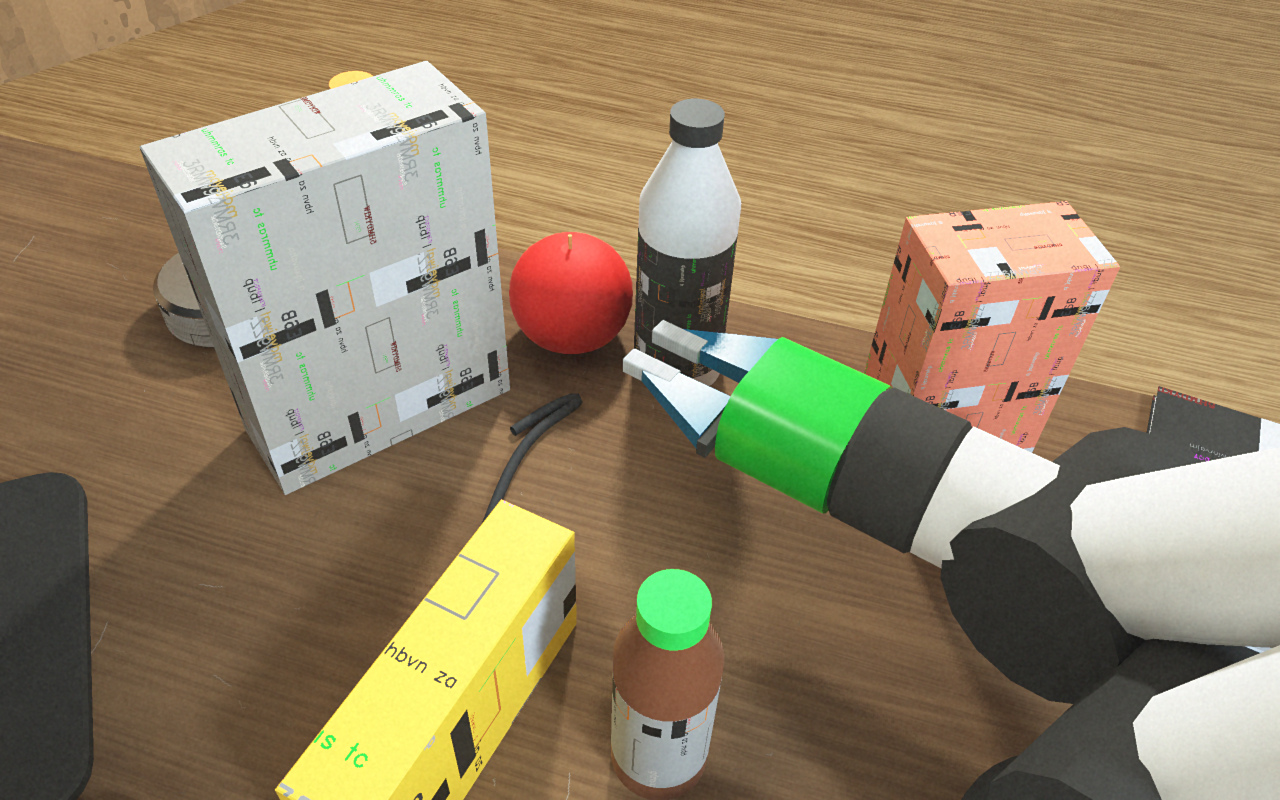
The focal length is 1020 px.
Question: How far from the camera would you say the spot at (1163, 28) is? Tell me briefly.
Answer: Roughly 284.1 centimetres from the viewpoint.

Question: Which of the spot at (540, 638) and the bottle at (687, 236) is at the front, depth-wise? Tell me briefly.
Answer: Pretty sure it's the spot at (540, 638).

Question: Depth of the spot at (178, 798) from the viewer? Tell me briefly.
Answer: The depth is 48.7 centimetres.

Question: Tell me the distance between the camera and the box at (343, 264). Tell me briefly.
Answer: Roughly 53.3 centimetres from the viewpoint.

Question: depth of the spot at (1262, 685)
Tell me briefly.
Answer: 30.6 centimetres, roughly.

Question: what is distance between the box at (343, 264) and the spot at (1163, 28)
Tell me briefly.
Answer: Roughly 297.8 centimetres in a straight line.

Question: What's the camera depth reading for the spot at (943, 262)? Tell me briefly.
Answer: 51.8 centimetres or so.

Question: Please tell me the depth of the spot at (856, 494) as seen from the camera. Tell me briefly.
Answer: It's roughly 47.2 centimetres from the lens.

